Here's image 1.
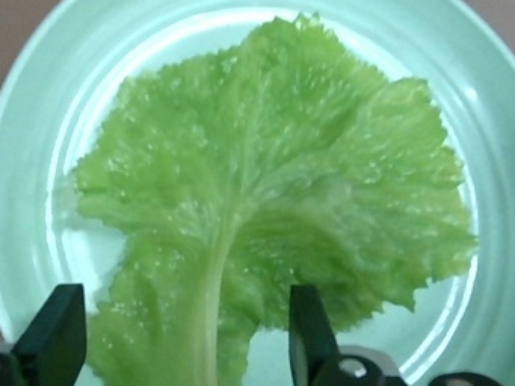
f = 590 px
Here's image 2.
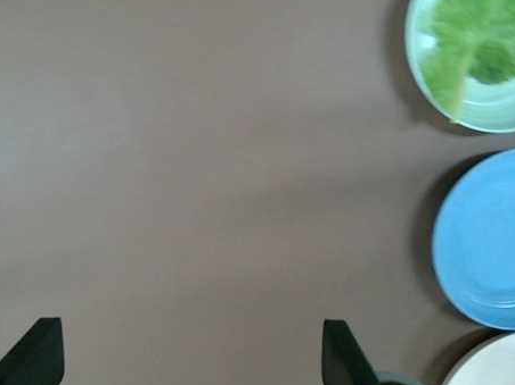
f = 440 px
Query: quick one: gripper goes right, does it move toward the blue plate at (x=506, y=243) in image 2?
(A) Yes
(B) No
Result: A
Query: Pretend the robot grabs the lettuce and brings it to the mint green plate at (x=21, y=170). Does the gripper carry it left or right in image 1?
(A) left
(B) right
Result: A
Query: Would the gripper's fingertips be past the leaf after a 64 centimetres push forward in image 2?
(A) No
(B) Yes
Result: B
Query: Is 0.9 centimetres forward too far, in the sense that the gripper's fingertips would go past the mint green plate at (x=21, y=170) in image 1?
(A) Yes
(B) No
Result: B
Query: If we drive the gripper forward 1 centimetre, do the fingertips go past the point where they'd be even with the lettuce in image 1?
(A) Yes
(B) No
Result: B
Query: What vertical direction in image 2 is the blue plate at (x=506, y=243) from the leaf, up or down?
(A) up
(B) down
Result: B
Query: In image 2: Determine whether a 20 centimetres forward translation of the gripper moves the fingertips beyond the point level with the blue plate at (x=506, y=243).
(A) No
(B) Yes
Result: A
